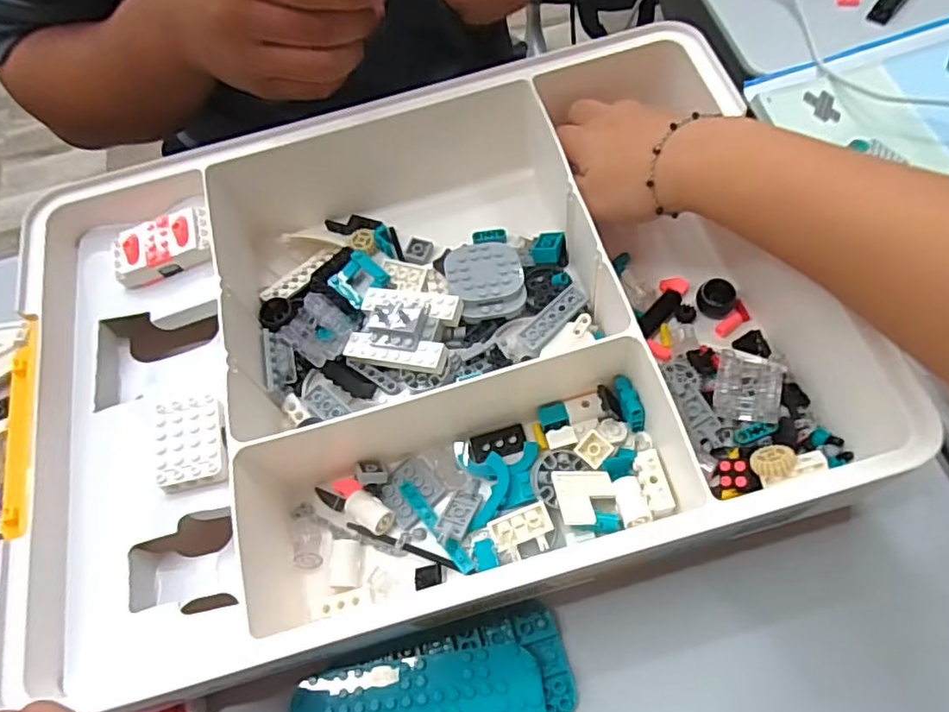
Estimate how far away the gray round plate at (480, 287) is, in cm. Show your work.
Opposite edges: (444, 278), (525, 278)
Real span ≈ 5.1 cm
Apparent span = 525 − 444 = 81 px
Focal length ≈ 600 px
Depth = focal length × real span ÷ apparent span = 600 × 5.1 ÷ 81 = 37.8 cm
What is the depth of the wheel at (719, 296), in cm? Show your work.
Opposite edges: (695, 298), (737, 298)
Real span ≈ 2.6 cm
Apparent span = 737 − 695 = 42 px
Depth = focal length × real span ÷ apparent span = 600 × 2.6 ÷ 42 = 37.1 cm
